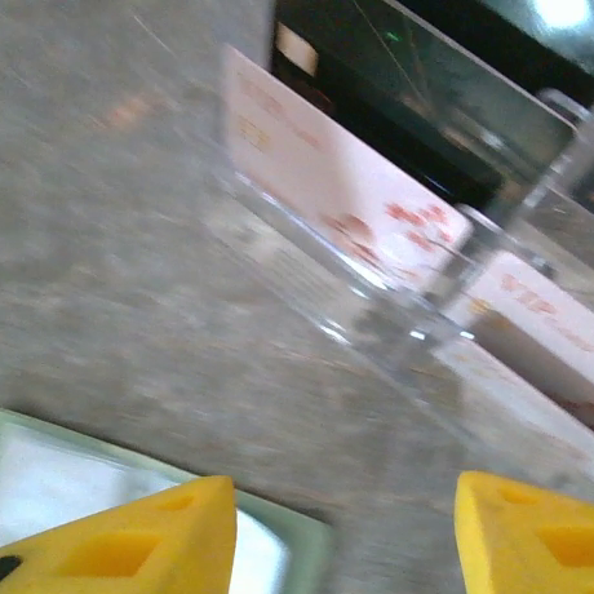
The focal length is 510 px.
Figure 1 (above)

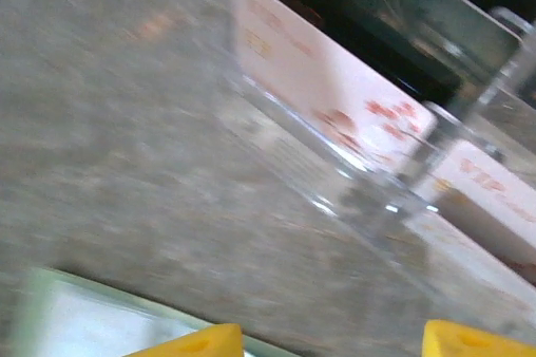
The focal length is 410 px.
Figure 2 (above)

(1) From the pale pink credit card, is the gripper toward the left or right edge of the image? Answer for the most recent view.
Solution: left
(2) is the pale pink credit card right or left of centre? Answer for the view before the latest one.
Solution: right
